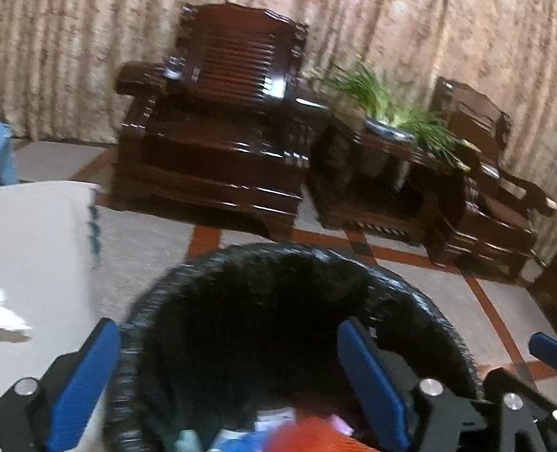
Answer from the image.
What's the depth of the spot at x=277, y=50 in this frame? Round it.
about 157 centimeters
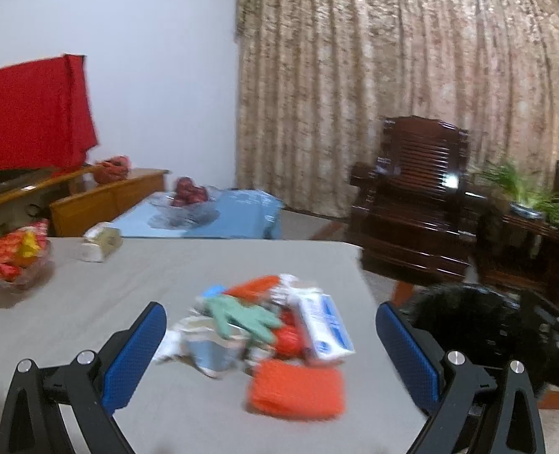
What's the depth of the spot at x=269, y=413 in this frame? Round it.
about 23 centimeters
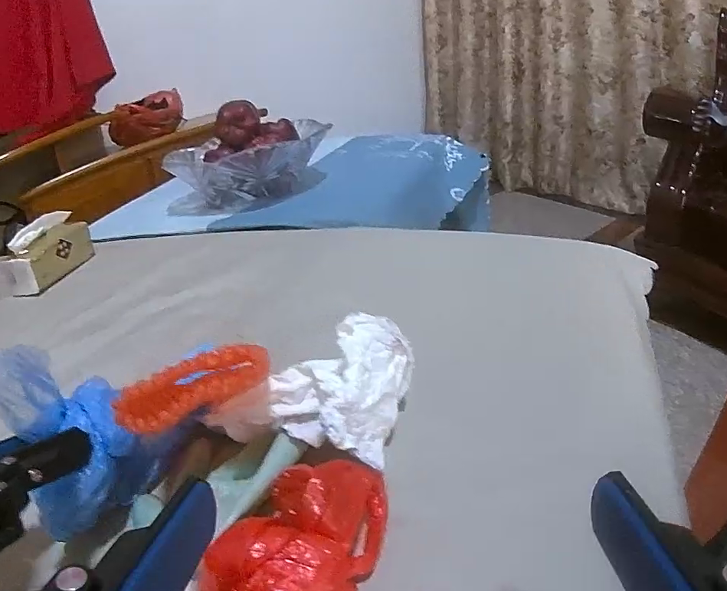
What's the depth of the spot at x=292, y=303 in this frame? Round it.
about 38 centimeters
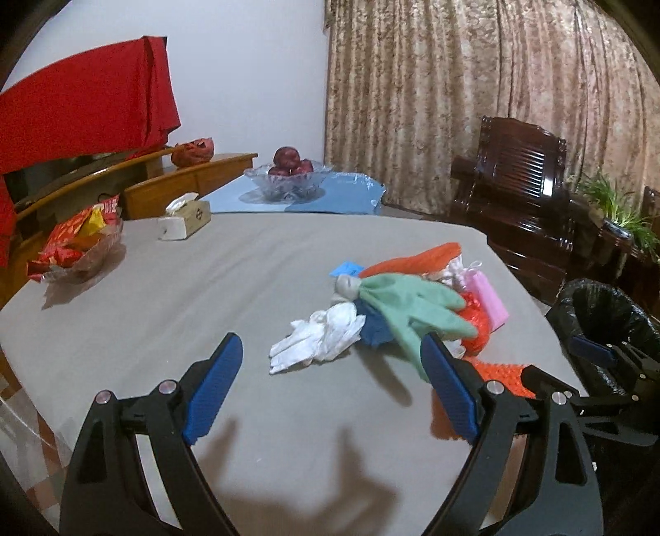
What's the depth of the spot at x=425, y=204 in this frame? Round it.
about 216 centimeters
